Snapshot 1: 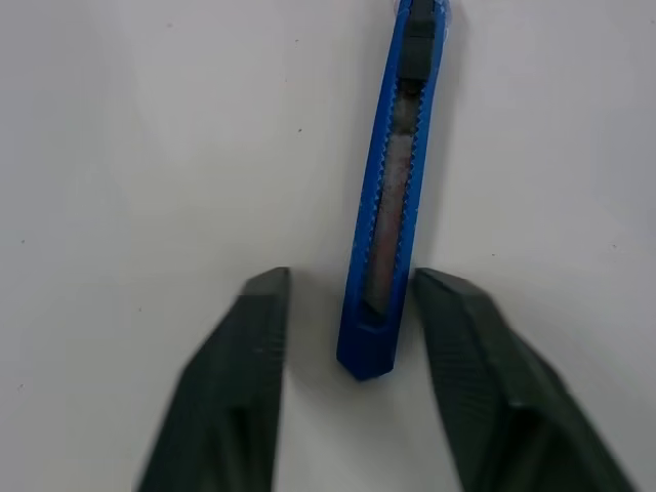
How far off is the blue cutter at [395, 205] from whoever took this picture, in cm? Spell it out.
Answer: ten centimetres
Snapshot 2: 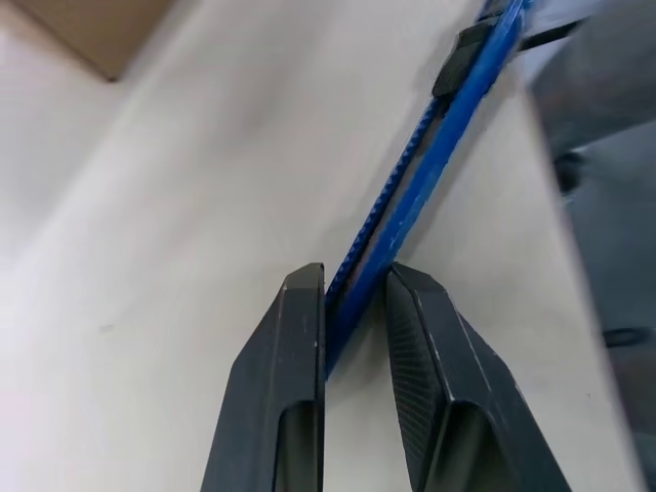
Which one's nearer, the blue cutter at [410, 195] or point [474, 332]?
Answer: point [474, 332]
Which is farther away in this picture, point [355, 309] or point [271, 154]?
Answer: point [271, 154]
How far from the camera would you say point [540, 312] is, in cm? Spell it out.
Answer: nine centimetres
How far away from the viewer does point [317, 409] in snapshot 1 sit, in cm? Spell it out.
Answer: ten centimetres
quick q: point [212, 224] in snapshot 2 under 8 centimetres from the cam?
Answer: no
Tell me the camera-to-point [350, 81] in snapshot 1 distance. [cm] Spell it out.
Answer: eleven centimetres
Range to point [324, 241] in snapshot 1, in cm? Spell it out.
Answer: ten centimetres
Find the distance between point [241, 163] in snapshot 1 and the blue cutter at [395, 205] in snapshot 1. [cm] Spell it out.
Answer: four centimetres
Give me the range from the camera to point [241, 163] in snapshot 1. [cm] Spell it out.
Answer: eleven centimetres
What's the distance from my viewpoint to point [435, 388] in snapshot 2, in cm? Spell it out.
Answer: six centimetres
